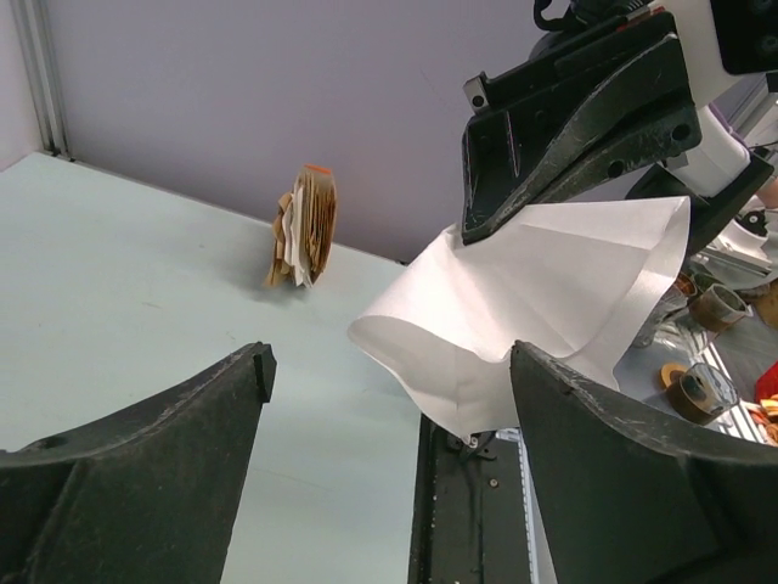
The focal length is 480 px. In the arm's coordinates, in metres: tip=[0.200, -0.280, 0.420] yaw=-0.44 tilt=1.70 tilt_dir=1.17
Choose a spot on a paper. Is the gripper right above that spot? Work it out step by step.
Paper: at (571, 276)
Where the gripper would land: (381, 365)
Error right in the picture ≈ 0.056 m
Error up in the picture ≈ 0.023 m
Picture right, in the arm's axes = (cos(yaw), sin(yaw)) = (cos(-0.44), sin(-0.44)) = (0.905, -0.426)
Picture up, in the arm's axes = (-sin(yaw), cos(yaw)) = (0.426, 0.905)
Move = error right × picture right + error up × picture up = 0.056 × (0.905, -0.426) + 0.023 × (0.426, 0.905) = (0.060, -0.003) m
New position = tip + move = (0.200, -0.280) + (0.060, -0.003) = (0.260, -0.283) m
Distance to move = √(0.060² + (-0.003)²) = 0.060 m
Lined up (within 0.02 m)? 0.060 ≥ 0.02, so no
